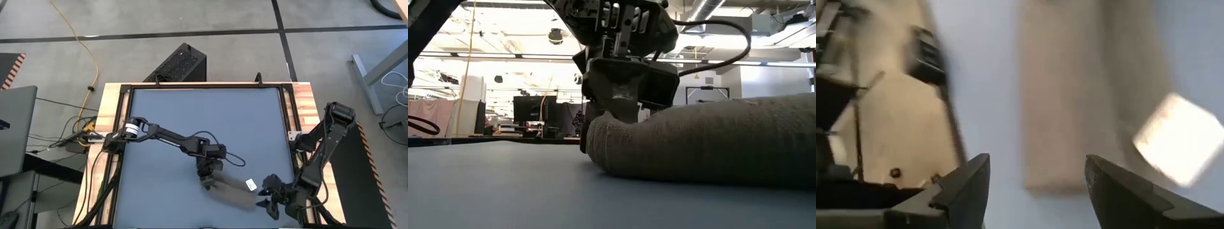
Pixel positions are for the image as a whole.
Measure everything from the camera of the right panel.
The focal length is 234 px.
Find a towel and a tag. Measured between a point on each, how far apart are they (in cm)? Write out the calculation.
Towel: at (1072, 87), depth ≈ 21.9 cm
Tag: at (1181, 138), depth ≈ 16.6 cm
Gap in the image plane ≈ 7.9 cm
Depth gap = 21.9 − 16.6 = 5.3 cm
Total distance = √(gap in the image plane² + depth gap²) = √(7.9² + 5.3²) = 9.5 cm
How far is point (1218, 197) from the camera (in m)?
0.149
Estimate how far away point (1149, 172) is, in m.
0.172
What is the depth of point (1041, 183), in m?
0.213
